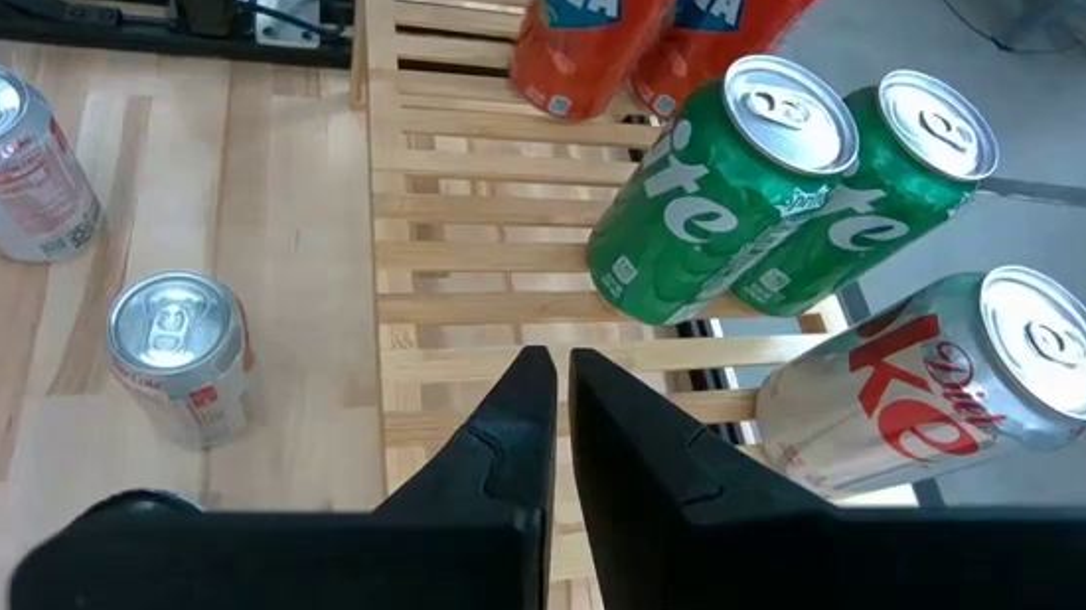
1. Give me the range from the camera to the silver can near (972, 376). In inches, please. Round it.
8 in.
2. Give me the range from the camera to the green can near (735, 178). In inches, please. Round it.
9 in.
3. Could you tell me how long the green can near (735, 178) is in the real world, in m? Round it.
0.13 m.
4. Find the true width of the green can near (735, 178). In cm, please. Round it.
6 cm.
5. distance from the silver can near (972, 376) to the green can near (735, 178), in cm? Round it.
10 cm.
